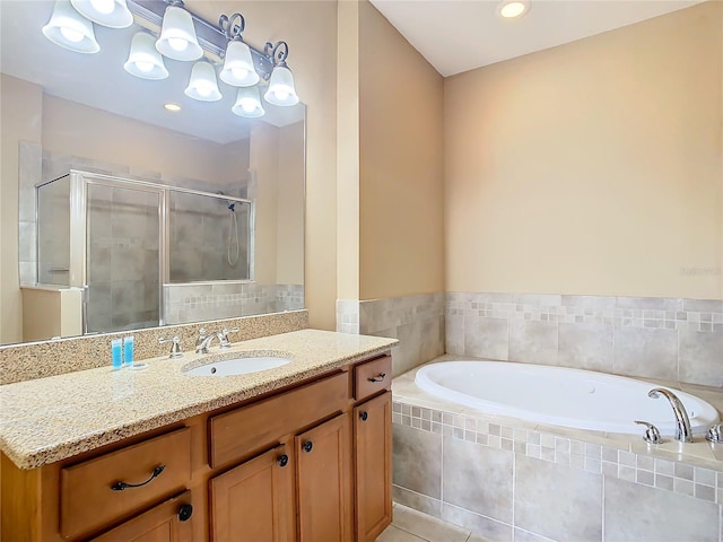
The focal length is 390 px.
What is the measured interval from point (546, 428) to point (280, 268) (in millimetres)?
1473

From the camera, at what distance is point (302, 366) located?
4.24 ft

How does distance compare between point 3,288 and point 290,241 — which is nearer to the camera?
point 3,288

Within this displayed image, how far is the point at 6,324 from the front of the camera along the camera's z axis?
112 cm

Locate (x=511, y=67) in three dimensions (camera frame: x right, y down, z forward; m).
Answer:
(1.12, -1.52, 2.88)

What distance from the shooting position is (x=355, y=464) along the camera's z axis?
4.99 ft

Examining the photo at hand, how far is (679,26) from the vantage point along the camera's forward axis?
7.71 feet

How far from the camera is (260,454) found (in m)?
1.13

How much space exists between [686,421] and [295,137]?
222 centimetres

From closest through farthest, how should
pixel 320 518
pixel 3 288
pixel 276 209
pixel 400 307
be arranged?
pixel 3 288, pixel 320 518, pixel 276 209, pixel 400 307

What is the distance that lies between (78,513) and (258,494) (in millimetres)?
475

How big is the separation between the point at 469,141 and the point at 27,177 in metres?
2.76

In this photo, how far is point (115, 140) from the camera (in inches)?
55.1

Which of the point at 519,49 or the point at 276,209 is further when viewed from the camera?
the point at 519,49

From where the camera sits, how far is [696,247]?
7.58 ft

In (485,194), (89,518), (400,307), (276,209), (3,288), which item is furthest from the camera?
(485,194)

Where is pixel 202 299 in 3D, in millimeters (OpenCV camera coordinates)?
(-690, 125, 1681)

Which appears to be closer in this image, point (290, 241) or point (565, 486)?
point (565, 486)

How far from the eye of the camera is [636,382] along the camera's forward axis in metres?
2.25

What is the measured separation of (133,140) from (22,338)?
771 mm

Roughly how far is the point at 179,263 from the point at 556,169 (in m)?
2.50

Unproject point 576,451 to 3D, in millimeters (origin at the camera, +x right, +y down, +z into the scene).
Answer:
(883, 739, 1586)

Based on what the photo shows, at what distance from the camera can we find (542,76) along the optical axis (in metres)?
2.77
